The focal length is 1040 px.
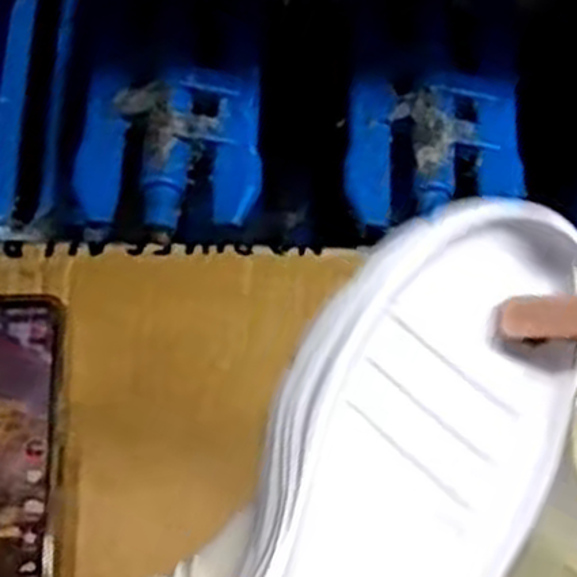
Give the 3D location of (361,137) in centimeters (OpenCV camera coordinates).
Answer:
(4.0, -8.0, 57.0)

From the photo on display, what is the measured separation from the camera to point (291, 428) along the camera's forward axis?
28.8 cm

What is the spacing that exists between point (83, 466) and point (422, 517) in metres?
0.198

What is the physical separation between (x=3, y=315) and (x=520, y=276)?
0.834 feet

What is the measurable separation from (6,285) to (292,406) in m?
0.252

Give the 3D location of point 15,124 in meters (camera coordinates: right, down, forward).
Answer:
(-0.195, -0.116, 0.798)

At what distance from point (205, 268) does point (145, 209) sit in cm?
7.2

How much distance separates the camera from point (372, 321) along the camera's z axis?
0.958 feet

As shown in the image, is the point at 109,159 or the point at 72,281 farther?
the point at 109,159

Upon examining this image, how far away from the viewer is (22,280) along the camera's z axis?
502mm

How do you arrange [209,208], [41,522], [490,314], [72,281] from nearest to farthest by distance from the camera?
[490,314] → [41,522] → [72,281] → [209,208]

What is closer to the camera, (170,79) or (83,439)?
(83,439)

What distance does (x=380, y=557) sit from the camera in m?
0.303

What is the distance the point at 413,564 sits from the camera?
12.03 inches

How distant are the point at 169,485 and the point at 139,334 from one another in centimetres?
7.3

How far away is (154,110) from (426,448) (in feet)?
1.018

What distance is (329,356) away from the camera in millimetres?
290

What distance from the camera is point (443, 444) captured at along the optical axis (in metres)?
0.317

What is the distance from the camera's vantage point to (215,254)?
0.497 m

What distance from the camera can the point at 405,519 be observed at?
0.308 metres

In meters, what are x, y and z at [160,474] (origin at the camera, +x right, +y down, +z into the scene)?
(-0.056, 0.081, 0.458)

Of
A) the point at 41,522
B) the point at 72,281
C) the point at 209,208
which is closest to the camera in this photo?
the point at 41,522

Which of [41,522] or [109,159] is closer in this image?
[41,522]
